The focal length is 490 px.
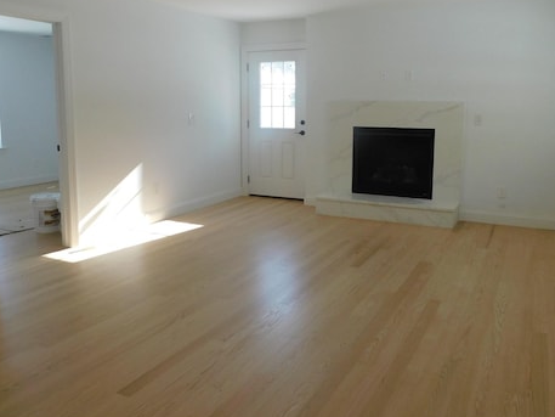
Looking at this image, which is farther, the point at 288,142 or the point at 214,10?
the point at 288,142

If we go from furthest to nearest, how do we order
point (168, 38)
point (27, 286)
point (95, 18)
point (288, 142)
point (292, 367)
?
1. point (288, 142)
2. point (168, 38)
3. point (95, 18)
4. point (27, 286)
5. point (292, 367)

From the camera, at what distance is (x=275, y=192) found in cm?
700

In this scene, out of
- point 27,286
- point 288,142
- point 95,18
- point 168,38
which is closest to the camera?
point 27,286

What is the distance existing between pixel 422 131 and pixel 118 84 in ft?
11.0

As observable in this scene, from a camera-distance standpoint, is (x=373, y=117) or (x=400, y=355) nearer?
(x=400, y=355)

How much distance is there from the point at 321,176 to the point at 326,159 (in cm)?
24

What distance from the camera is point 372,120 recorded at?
579 cm

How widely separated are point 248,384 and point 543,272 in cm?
273

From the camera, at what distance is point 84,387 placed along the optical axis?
242 centimetres

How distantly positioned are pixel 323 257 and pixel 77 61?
2.86m

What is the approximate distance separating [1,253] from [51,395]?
268cm

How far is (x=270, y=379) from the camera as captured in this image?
2.46 metres

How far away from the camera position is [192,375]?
2.51 m

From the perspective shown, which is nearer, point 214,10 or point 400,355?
point 400,355

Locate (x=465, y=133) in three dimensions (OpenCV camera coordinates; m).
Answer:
(2.11, -0.85, 5.38)

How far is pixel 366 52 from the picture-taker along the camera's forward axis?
5.73 metres

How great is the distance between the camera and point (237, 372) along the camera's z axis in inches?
99.6

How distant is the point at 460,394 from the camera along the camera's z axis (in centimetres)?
233

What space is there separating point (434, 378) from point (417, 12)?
4286 mm

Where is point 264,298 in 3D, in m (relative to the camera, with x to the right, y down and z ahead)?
(-0.09, 0.62, 3.44)

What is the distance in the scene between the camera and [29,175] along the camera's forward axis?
8166mm

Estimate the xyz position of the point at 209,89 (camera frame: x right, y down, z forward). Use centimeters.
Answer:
(-88, -155, 628)
